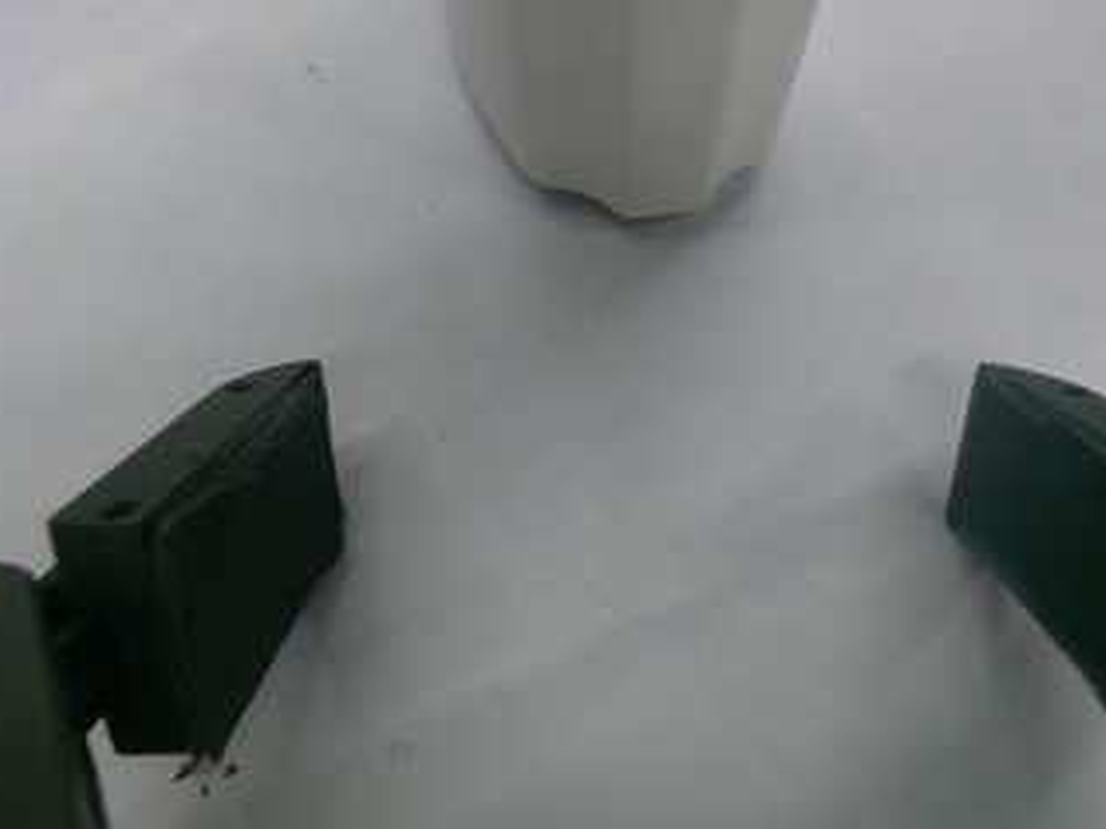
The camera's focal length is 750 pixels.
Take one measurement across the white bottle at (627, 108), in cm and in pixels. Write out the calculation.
Physical span ≈ 4.7 cm
Endpoints: (482, 108), (782, 108)
Span in the image = 782 − 482 = 300 px
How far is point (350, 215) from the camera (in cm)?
12.1
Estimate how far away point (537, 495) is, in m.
0.103
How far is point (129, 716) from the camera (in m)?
0.063
